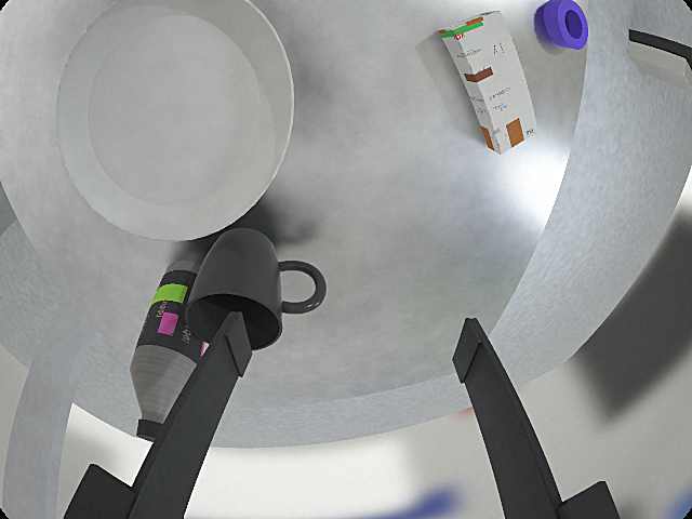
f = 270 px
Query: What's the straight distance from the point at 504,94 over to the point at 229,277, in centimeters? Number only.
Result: 26.0
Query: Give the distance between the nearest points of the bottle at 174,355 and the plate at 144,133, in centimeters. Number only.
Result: 4.1
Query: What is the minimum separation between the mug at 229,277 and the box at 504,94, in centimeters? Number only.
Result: 19.8
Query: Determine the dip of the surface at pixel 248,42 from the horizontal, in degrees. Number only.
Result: 25
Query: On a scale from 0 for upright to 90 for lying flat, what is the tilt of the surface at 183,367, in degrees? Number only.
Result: 0
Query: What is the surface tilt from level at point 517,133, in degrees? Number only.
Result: 0
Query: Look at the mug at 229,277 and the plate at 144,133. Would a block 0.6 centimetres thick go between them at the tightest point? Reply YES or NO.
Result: YES
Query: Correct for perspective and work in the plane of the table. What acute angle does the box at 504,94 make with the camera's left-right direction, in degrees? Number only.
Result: 56
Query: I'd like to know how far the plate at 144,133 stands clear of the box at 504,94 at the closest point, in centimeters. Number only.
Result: 11.8
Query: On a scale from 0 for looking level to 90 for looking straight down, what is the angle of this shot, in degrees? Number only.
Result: 49
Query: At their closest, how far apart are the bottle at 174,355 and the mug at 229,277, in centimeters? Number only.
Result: 0.9
